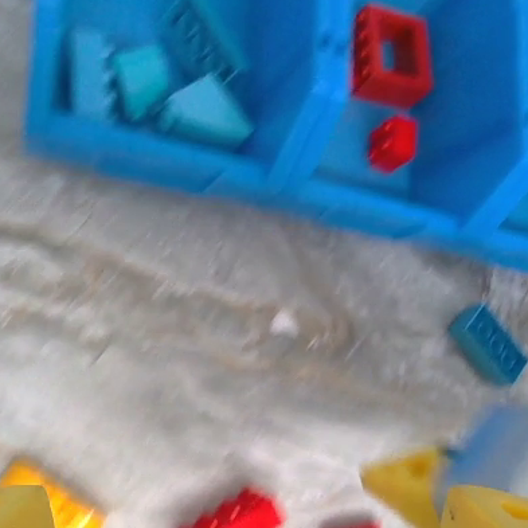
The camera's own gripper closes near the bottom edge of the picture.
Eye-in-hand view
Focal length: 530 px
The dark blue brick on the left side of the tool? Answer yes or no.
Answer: No
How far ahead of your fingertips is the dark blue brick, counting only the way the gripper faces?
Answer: Around 30.1 centimeters forward.
